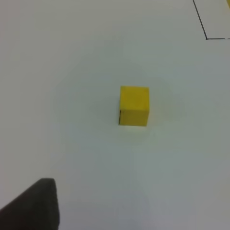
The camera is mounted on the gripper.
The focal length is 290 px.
Prompt: With respect to the gripper, is the yellow cube at 133,106 located on the left or on the right?
Response: left

Prompt: With 40 cm more along my pointing direction, would I still be short of the yellow cube at 133,106?
Response: no

